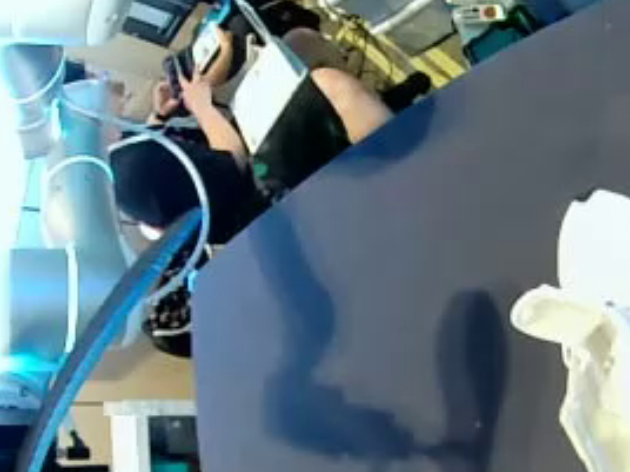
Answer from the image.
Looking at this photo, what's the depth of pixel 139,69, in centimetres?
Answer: 246.4 cm.
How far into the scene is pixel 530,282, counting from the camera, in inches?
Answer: 16.7 in.
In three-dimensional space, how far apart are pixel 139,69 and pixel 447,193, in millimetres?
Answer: 2393 mm.
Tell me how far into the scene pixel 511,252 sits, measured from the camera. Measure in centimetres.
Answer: 45.0 cm.
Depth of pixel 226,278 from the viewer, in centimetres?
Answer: 94.3 cm.
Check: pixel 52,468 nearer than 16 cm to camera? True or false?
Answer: False.
